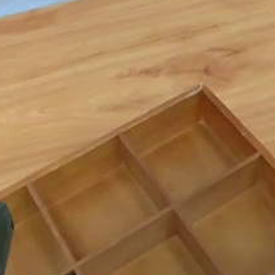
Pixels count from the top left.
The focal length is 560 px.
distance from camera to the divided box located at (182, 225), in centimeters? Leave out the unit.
43.0

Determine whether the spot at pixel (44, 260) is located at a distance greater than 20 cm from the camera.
Yes.

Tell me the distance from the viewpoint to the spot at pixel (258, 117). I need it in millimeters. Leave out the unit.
515

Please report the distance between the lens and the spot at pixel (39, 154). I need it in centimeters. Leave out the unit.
51.5

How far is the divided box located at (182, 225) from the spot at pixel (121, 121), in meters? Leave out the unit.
0.138

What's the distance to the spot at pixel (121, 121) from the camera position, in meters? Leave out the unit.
0.528

